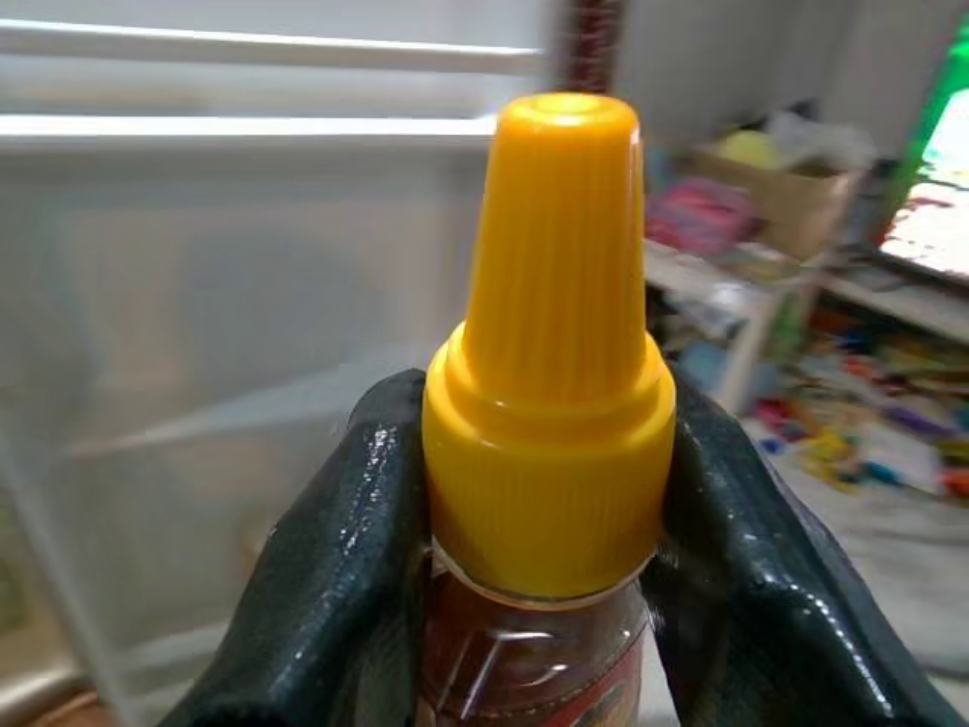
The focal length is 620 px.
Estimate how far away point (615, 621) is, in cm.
8.1
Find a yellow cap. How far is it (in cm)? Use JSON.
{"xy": [550, 397], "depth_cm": 6.0}
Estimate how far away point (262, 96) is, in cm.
37.3
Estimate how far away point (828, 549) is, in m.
0.06
